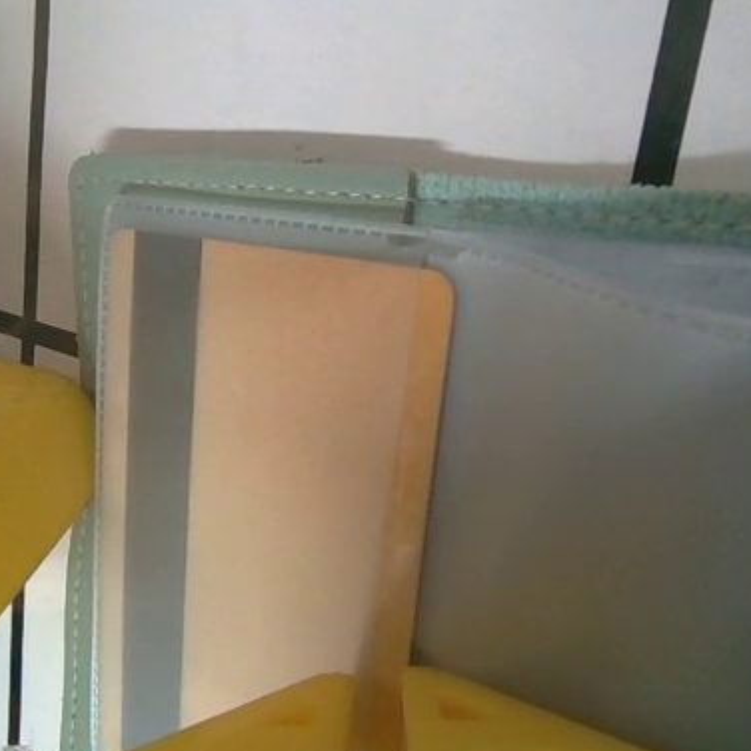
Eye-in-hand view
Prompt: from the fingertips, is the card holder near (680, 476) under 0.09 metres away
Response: yep

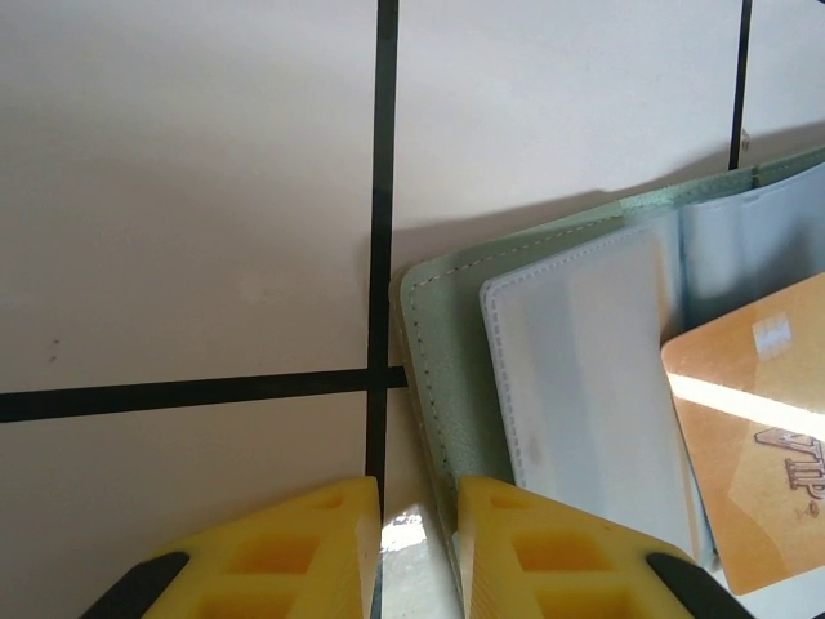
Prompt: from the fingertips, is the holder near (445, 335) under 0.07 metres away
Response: yep

